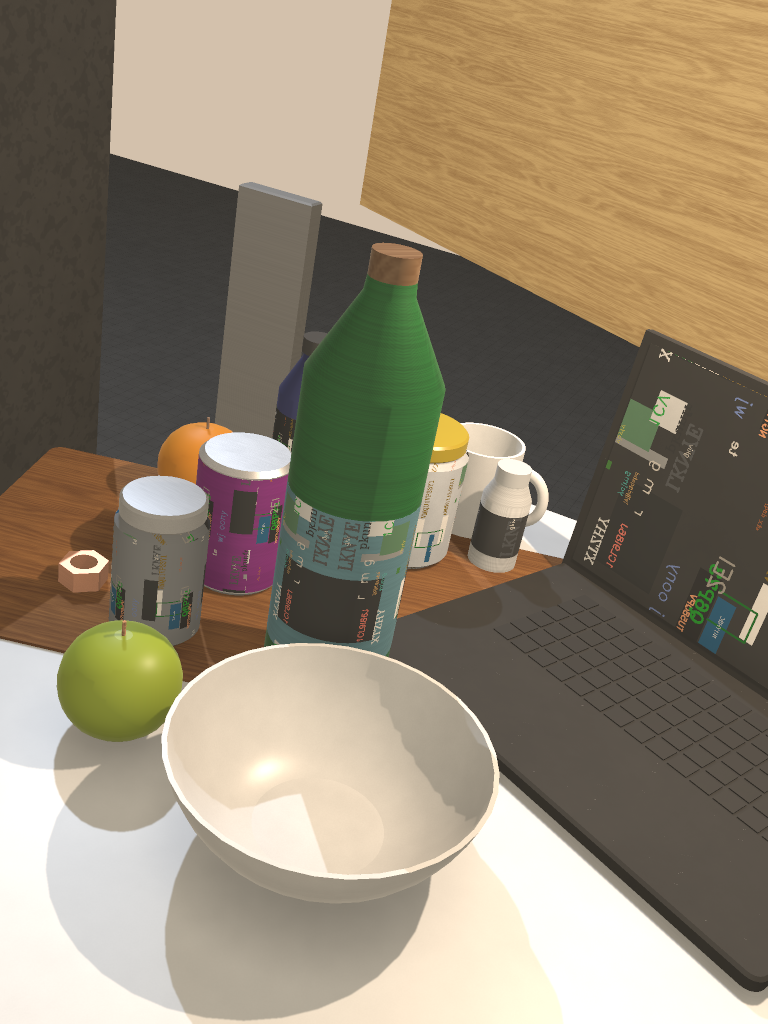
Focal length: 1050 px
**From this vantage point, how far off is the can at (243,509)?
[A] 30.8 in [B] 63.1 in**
A

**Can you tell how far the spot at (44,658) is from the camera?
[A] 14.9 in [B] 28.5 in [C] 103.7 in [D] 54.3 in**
B

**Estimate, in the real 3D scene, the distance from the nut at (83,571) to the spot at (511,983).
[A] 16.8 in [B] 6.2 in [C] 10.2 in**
A

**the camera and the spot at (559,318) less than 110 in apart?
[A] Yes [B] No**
B

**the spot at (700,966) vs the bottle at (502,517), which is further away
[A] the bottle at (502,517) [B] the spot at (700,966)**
A

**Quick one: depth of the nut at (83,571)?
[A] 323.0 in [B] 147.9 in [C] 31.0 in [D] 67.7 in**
C

